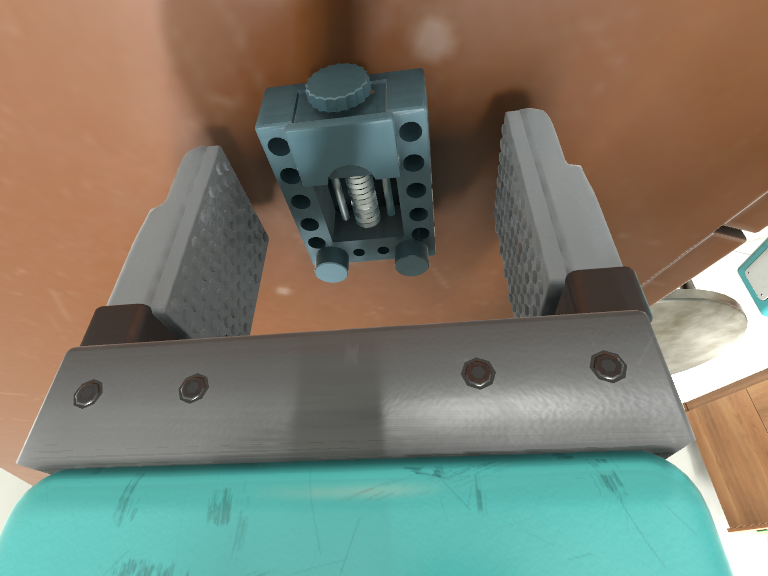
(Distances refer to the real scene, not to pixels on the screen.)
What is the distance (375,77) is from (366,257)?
2.19 inches

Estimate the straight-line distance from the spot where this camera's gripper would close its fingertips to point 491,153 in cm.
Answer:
3.9

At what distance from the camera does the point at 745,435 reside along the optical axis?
8.699 ft

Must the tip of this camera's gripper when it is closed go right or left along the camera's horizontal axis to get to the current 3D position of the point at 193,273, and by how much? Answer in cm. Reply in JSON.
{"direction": "left", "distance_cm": 3.8}

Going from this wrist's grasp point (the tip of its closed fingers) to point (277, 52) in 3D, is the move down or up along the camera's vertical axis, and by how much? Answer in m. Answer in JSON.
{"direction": "up", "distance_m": 0.028}

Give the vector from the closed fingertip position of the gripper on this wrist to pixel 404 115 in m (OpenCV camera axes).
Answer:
(0.009, -0.010, -0.024)

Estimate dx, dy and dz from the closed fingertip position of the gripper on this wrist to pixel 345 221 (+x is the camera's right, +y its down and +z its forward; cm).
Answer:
(-0.8, 0.8, 1.7)

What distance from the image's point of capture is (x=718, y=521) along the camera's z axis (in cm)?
278.4

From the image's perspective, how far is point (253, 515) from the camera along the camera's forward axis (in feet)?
0.183

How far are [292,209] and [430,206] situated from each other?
0.132 feet

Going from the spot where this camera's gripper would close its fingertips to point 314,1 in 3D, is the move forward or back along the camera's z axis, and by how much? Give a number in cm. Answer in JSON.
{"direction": "back", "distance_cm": 2.8}

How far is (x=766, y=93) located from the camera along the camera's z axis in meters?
0.118

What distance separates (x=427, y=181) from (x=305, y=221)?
1.62 inches

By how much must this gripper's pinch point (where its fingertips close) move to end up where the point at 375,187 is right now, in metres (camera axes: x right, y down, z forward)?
(0.002, -0.002, 0.012)

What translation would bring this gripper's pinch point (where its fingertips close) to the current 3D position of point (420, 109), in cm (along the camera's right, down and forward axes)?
(1.3, -1.1, -2.5)

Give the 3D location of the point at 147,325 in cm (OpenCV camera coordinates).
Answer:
(-4.6, 0.7, 8.6)

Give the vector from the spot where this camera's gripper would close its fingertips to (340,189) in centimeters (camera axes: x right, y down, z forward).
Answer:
(-0.9, 0.0, 0.7)

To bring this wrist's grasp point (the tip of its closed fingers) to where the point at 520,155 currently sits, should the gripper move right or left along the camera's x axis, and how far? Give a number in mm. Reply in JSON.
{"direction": "right", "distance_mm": 35}

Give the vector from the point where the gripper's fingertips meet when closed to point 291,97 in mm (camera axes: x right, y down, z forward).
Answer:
(-19, -18, -16)

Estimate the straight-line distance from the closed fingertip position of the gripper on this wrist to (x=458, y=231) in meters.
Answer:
0.048
